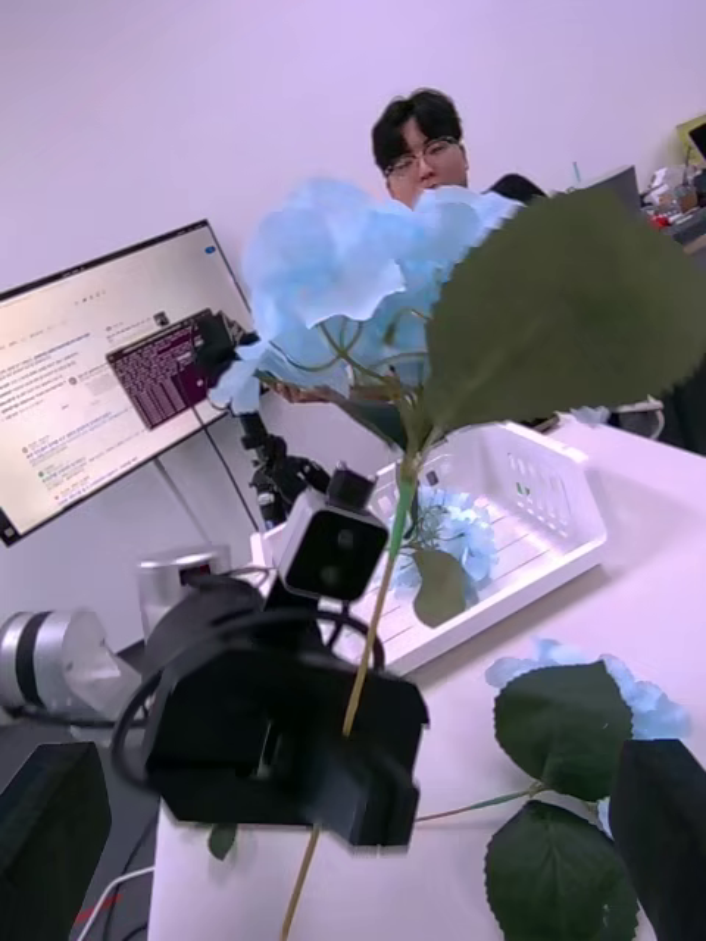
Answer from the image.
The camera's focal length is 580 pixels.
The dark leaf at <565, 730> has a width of nine centimetres.
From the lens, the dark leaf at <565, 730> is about thirty-seven centimetres away.
